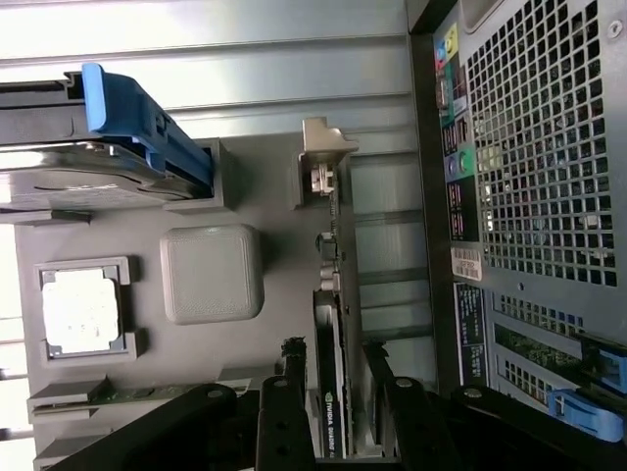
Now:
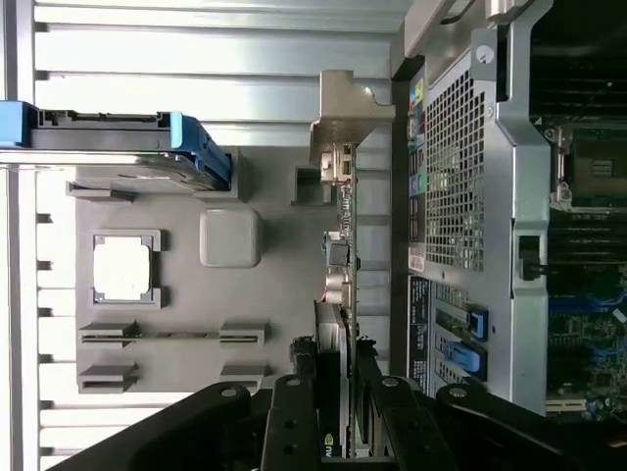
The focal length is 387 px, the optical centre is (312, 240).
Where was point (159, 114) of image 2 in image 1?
[69, 76]
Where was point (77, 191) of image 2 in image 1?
[8, 216]
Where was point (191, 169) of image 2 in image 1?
[142, 168]
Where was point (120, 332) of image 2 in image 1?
[85, 396]
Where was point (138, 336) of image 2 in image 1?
[110, 398]
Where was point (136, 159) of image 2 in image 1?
[44, 157]
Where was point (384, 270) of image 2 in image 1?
[421, 279]
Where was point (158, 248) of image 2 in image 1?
[126, 281]
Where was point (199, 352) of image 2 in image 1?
hidden
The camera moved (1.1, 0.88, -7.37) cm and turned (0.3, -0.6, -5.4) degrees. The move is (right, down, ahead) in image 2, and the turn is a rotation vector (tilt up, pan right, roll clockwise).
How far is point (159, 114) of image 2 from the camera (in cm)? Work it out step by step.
Match in image 1: (69, 76)
Lens distortion: small
Without the rotation = (69, 76) rotated by (-0.3, 0.6, 5.4) degrees = (91, 58)
Shift in x = 91 - 159 = -68 px
Pixels from centre = 91 - 312 = -221 px
Depth = (focal length × move right - pixels from centre × move ahead) / shift = (387 × 1.1 - (-221) × (-7.37)) / (-68) = (425.7 - 1628.77) / (-68) = -1203.07 / (-68) = 17.7 cm
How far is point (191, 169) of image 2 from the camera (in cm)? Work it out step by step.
Match in image 1: (142, 168)
Lens distortion: small
Without the rotation = (142, 168) rotated by (-0.3, 0.6, 5.4) degrees = (154, 155)
Shift in x = 154 - 191 = -37 px
Pixels from centre = 154 - 312 = -158 px
Depth = (focal length × move right - pixels from centre × move ahead) / shift = (387 × 1.1 - (-158) × (-7.37)) / (-37) = (425.7 - 1164.46) / (-37) = -738.76 / (-37) = 20.0 cm
